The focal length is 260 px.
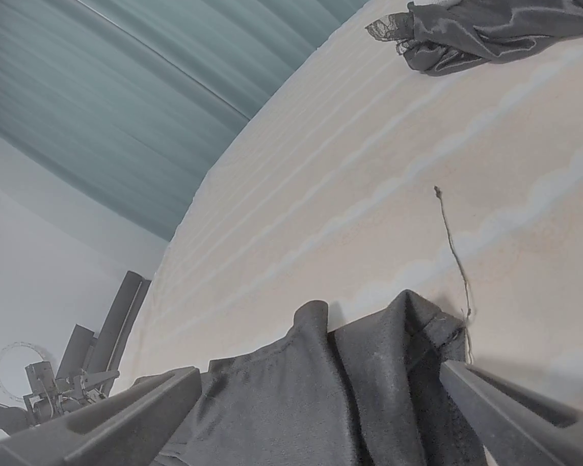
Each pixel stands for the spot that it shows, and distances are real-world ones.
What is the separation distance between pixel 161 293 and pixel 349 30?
1.03 meters

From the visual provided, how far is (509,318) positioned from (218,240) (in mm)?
491

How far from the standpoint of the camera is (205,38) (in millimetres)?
1253

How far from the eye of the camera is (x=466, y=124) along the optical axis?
157mm

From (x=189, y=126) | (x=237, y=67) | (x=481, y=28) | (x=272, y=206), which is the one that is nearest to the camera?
(x=481, y=28)

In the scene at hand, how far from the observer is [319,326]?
0.515 feet

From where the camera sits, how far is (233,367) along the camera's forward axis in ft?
0.74

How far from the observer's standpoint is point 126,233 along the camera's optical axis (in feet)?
7.75

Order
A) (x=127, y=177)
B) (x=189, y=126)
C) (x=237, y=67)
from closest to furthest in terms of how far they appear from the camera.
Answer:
1. (x=237, y=67)
2. (x=189, y=126)
3. (x=127, y=177)

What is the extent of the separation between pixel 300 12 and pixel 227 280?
4.667 feet

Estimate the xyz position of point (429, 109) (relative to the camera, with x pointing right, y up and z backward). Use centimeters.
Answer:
(11.8, 10.8, -19.9)

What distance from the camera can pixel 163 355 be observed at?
18.07 inches

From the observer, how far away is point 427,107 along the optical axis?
0.663 feet

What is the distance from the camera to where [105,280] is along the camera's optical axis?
211.3 cm

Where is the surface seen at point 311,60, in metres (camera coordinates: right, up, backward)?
(0.067, 0.678, -0.925)

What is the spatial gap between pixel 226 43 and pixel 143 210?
1662mm

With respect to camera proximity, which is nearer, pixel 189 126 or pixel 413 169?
pixel 413 169

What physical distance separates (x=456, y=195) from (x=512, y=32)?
14.9 centimetres

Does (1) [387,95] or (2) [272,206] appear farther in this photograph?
(2) [272,206]

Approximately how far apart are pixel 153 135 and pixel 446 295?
2068mm

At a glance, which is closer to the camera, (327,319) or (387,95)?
(327,319)

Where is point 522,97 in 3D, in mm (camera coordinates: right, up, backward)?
(151, 92, -125)

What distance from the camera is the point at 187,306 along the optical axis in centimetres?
47.1
